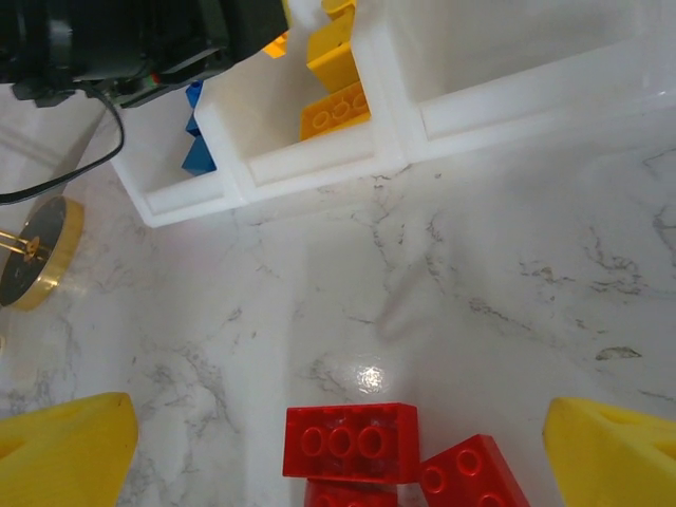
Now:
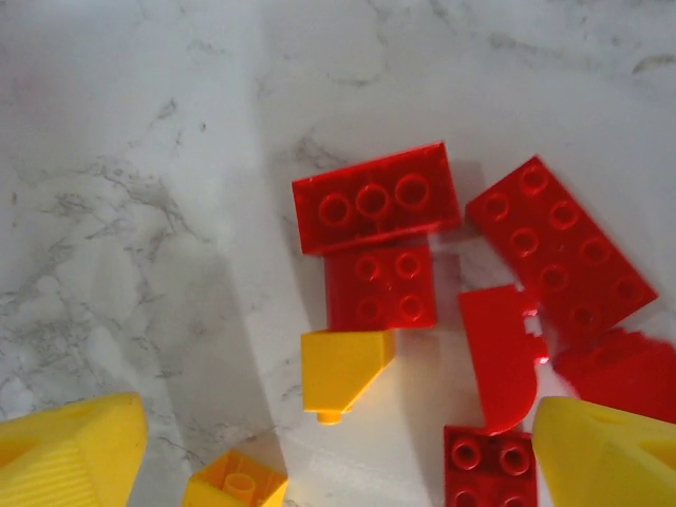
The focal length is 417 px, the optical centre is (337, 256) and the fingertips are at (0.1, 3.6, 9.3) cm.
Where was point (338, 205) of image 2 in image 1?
[316, 437]
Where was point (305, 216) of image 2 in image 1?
[291, 440]
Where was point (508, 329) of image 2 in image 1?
out of view
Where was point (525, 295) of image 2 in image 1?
out of view
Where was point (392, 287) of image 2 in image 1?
out of view
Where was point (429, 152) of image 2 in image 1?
[388, 409]
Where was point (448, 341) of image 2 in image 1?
out of view
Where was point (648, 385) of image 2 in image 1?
out of view
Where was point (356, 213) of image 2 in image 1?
[327, 450]
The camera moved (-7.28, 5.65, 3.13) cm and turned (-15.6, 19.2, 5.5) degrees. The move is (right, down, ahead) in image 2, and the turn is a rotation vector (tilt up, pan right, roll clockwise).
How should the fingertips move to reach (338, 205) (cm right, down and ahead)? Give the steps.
In image 1: (316, 437)
Lens distortion: small
With the camera's turn undone = (316, 437) rotated by (15.6, -19.2, -5.5) degrees = (187, 328)
Shift in x = 187 − 338 = -151 px
Pixels from centre = 187 − 337 = -150 px
Depth = (focal length × move right − pixels from centre × move ahead) ÷ shift = (417 × (-7.28) − (-150) × 3.13) ÷ (-151) = (-3035.76 − (-469.5)) ÷ (-151) = -2566.26 ÷ (-151) = 17.0 cm
Right of the camera = (x − centre x) × depth ÷ focal length = (338 − 337) × 17.0 ÷ 417 = 0.0 cm
Down from the camera = (y − centre y) × depth ÷ focal length = (205 − 256) × 17.0 ÷ 417 = -2.1 cm
From the fingertips = (right, down, depth) − fingertips = (0.0, -2.1, 17.0) − (0.1, 3.6, 9.3) = (-0.1, -5.7, 7.7) cm
Would the fingertips close on that exact spot? no
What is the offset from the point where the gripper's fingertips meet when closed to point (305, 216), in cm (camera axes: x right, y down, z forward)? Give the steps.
In image 1: (291, 440)
Lens distortion: small
With the camera's turn undone = (291, 440) rotated by (15.6, -19.2, -5.5) degrees = (162, 336)
Shift in x = 162 − 305 = -143 px
Pixels from centre = 162 − 337 = -175 px
Depth = (focal length × move right − pixels from centre × move ahead) ÷ shift = (417 × (-7.28) − (-175) × 3.13) ÷ (-143) = (-3035.76 − (-547.75)) ÷ (-143) = -2488.01 ÷ (-143) = 17.4 cm
Right of the camera = (x − centre x) × depth ÷ focal length = (305 − 337) × 17.4 ÷ 417 = -1.3 cm
Down from the camera = (y − centre y) × depth ÷ focal length = (216 − 256) × 17.4 ÷ 417 = -1.7 cm
From the fingertips = (right, down, depth) − fingertips = (-1.3, -1.7, 17.4) − (0.1, 3.6, 9.3) = (-1.4, -5.3, 8.1) cm
Would the fingertips close on that exact spot? no
